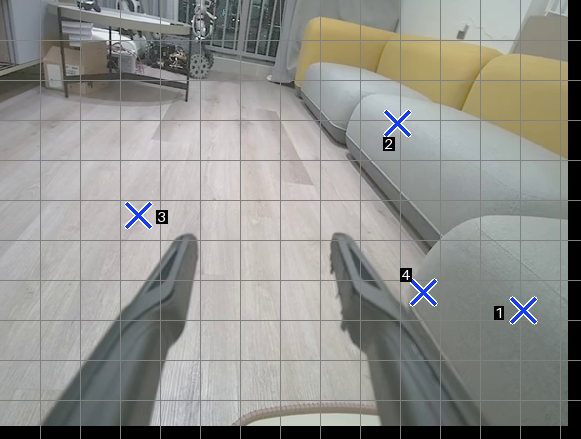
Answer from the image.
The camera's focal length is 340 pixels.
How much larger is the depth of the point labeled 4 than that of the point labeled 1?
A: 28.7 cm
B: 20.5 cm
B
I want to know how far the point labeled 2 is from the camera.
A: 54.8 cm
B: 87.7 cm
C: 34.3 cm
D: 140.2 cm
D
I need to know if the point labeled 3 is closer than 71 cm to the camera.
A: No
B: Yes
A
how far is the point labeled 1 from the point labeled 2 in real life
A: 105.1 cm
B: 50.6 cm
A
